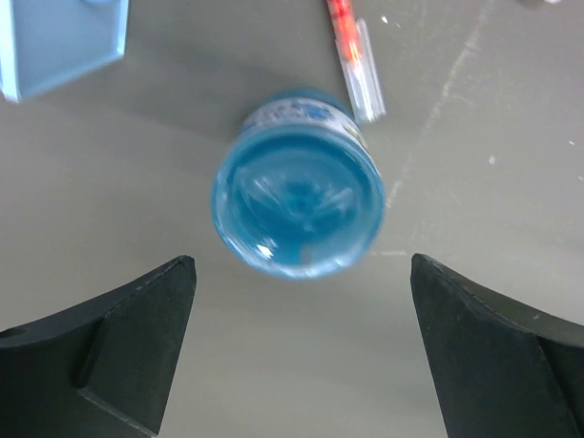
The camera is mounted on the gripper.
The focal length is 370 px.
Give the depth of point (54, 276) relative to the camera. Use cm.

25.2 cm

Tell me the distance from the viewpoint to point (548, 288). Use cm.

23.8 cm

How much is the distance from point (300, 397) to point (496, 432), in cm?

25.0 cm

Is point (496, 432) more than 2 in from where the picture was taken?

yes

